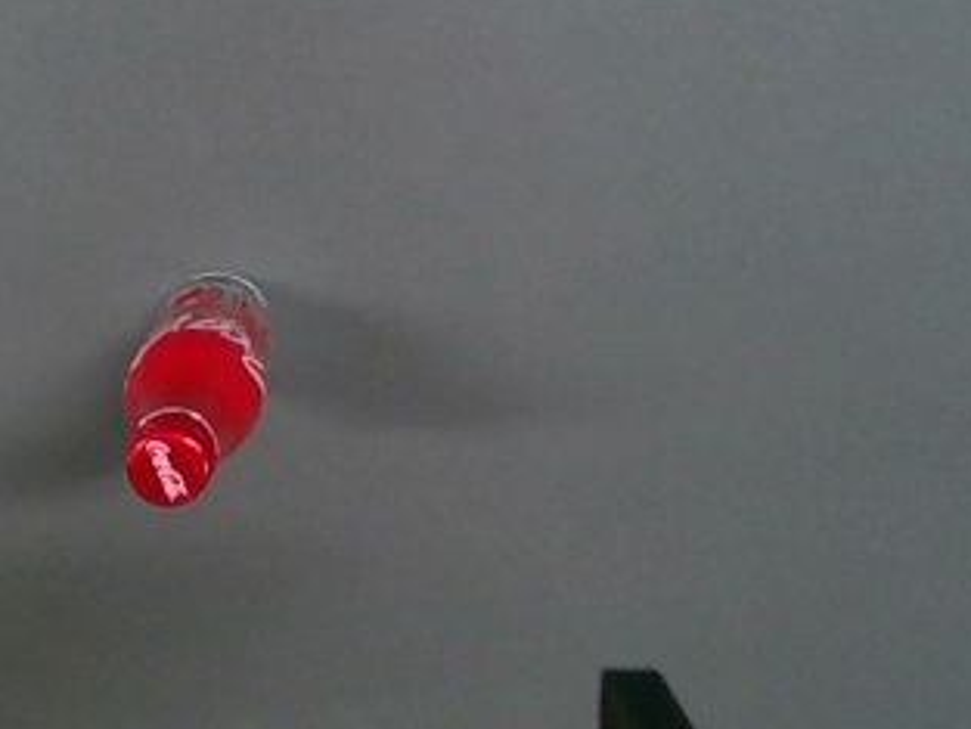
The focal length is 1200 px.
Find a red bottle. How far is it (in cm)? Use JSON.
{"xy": [193, 392], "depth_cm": 42.3}
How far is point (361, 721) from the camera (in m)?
0.606
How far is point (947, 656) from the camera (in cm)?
60.0
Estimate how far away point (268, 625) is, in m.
0.596
